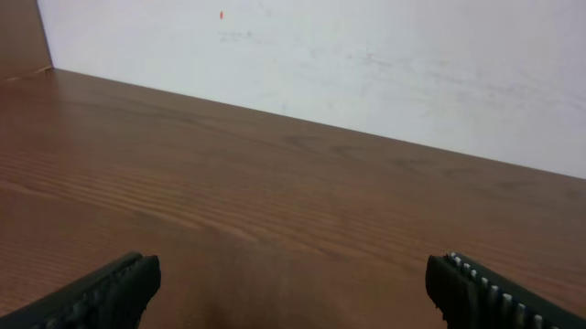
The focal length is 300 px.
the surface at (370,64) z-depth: 56.9 centimeters
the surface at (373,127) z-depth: 63.2 centimeters
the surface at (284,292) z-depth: 28.6 centimeters
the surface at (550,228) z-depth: 45.1 centimeters
